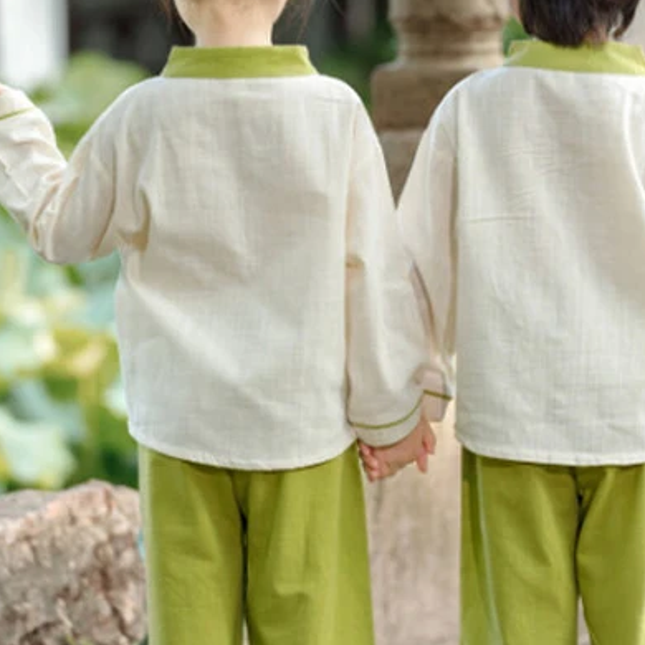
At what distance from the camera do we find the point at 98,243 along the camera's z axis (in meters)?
5.86

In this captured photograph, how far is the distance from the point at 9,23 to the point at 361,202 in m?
25.1

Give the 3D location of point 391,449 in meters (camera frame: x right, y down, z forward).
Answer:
(0.09, 0.16, 5.83)

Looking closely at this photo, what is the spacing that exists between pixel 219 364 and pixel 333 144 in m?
0.31

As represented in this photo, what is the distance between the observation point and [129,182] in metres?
5.75

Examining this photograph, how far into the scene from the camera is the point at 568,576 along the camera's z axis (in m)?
5.82

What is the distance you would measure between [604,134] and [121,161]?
2.02 ft

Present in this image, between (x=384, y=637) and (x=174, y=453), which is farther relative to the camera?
(x=384, y=637)

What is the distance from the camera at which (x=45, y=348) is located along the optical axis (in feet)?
42.7

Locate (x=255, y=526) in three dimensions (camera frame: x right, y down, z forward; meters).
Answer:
(-0.09, 0.26, 5.80)

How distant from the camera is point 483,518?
5801mm

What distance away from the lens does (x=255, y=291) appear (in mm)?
5733

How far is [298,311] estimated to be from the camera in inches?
225

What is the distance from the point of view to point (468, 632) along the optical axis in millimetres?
5907

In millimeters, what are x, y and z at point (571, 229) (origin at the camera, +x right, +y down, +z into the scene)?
(316, -119, 5718)

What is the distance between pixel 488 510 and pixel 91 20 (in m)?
29.3

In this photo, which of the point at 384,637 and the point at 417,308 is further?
the point at 384,637

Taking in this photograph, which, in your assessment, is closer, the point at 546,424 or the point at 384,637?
the point at 546,424

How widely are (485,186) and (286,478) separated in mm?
452

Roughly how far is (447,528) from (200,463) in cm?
278

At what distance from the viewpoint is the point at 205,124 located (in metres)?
5.70
